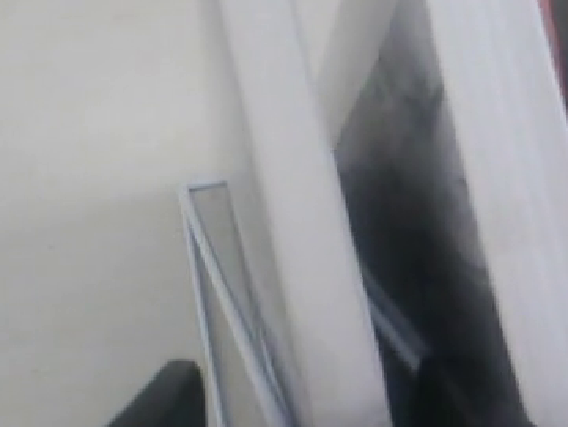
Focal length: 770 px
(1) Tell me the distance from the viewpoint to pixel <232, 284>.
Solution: 32 cm
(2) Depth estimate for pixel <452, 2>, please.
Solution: 11 cm
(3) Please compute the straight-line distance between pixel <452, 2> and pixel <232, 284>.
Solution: 22 cm
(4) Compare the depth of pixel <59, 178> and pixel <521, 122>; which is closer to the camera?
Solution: pixel <521, 122>
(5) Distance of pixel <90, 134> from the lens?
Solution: 32 cm
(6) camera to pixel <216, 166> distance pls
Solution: 33 cm
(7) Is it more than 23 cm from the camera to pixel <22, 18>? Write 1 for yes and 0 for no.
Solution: 1
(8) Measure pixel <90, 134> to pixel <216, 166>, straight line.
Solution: 5 cm
